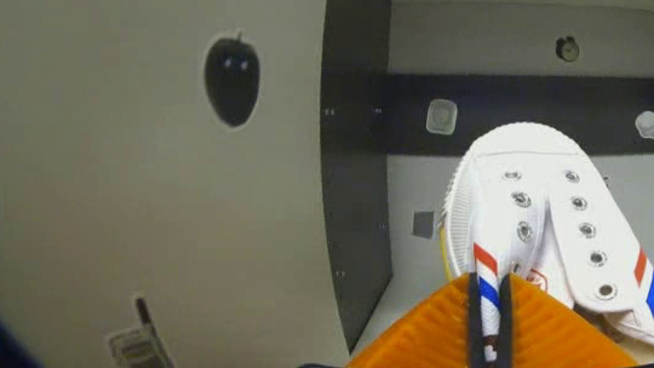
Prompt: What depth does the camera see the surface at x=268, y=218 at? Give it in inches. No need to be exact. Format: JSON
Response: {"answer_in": 8}

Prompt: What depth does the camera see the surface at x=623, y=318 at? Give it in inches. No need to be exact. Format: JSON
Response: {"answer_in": 5}

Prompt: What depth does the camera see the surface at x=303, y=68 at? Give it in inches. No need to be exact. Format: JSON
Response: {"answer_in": 8}

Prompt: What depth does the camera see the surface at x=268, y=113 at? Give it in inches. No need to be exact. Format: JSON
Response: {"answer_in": 7}

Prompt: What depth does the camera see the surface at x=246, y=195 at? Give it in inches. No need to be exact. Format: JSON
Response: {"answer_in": 7}

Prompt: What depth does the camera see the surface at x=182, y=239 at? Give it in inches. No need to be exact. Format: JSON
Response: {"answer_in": 5}

